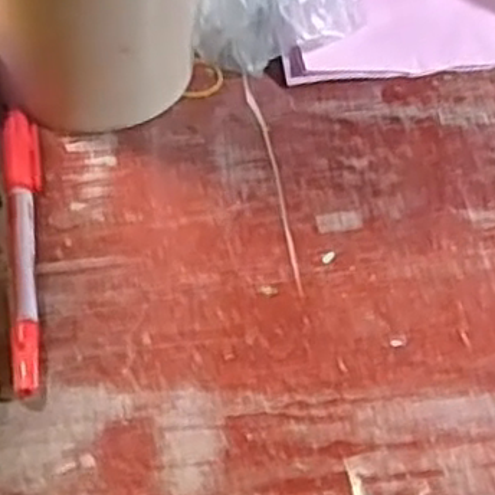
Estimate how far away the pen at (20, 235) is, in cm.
37.2
